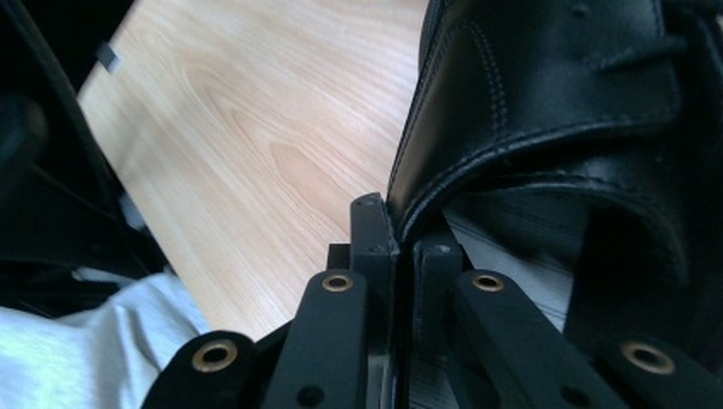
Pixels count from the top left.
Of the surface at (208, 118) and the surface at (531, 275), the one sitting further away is the surface at (208, 118).
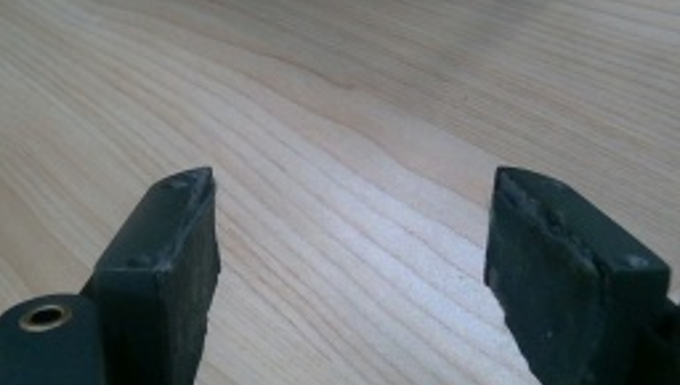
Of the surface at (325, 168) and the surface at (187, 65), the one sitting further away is the surface at (187, 65).
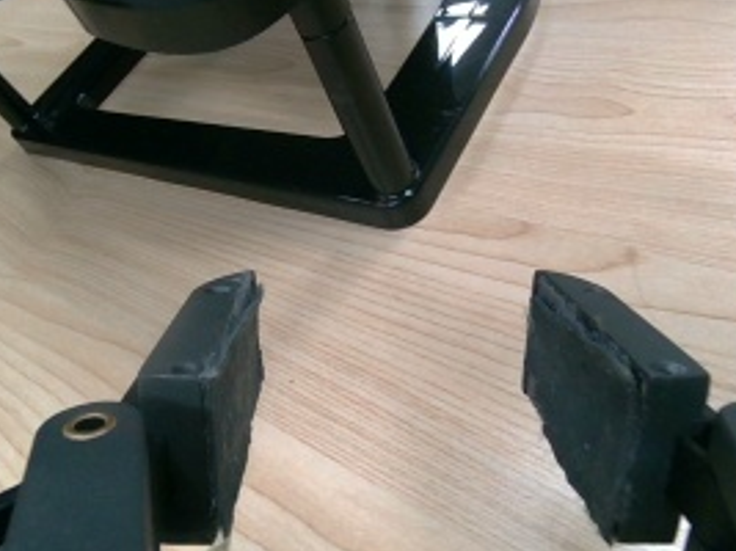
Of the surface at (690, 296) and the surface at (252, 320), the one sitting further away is the surface at (690, 296).
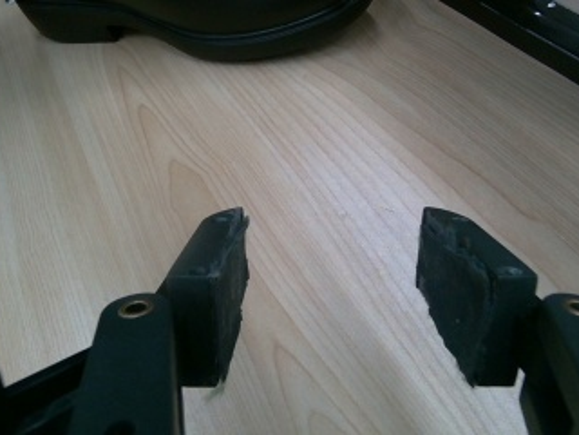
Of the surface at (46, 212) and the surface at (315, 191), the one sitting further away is the surface at (46, 212).
